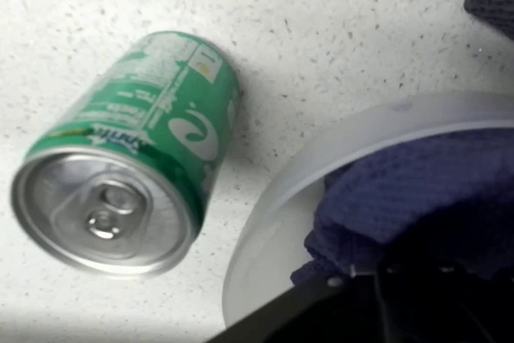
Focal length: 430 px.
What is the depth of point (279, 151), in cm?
23.6
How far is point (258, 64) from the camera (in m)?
0.20
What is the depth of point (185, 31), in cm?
19.5
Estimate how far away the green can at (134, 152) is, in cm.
13.5
